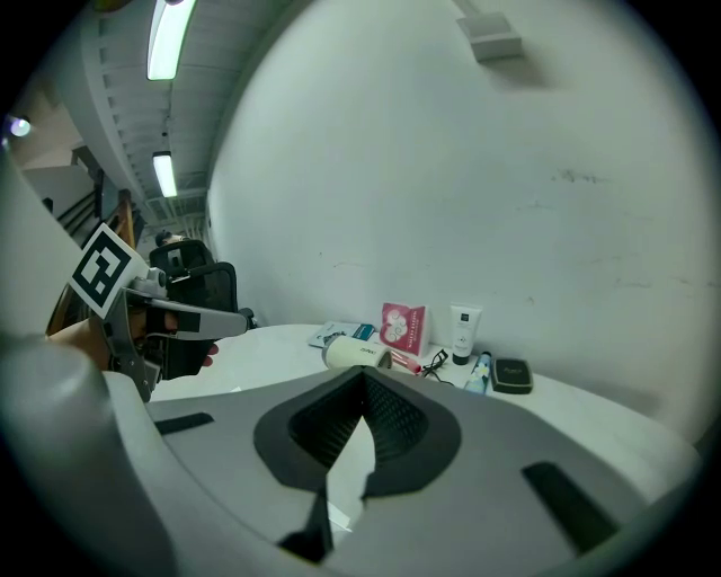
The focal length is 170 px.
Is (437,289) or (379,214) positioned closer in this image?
(437,289)

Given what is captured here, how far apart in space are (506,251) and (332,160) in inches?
16.51

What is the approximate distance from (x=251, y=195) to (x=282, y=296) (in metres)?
0.56

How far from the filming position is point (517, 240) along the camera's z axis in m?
0.20

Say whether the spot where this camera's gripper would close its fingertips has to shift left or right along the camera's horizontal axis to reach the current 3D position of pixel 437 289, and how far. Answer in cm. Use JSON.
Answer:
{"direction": "right", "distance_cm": 14.8}

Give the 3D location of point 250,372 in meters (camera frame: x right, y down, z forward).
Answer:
(-0.259, 0.202, 0.328)

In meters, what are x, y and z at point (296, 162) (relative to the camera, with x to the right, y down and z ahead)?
(-0.206, -0.383, 0.447)

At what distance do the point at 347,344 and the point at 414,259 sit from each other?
0.20m

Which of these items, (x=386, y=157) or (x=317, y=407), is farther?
(x=386, y=157)

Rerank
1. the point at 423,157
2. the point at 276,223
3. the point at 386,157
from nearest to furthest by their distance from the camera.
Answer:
the point at 423,157 < the point at 386,157 < the point at 276,223

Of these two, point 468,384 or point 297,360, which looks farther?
point 297,360

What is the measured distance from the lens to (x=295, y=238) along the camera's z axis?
0.56 m

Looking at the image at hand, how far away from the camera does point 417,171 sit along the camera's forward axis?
0.860 feet

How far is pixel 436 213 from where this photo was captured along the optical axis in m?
0.27

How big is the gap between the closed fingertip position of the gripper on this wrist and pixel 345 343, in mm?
184

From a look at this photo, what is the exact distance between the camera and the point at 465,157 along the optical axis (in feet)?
0.68

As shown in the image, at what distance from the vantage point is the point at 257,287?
100.4 centimetres

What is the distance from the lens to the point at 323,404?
0.07 meters

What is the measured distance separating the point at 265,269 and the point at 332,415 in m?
0.91

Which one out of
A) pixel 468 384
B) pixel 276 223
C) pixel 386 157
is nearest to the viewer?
pixel 468 384

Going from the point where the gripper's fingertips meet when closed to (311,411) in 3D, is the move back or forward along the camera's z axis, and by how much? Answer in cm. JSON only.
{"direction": "back", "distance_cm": 4.5}

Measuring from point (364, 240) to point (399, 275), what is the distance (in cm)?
11.4

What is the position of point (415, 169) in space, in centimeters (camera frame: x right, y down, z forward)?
(9.4, -20.6, 26.3)

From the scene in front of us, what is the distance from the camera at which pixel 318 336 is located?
0.43 metres

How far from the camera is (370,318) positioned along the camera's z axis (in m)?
0.43

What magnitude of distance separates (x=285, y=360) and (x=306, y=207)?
0.43 meters

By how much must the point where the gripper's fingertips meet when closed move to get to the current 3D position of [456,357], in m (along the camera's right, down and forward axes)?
(0.176, 0.077, 0.162)
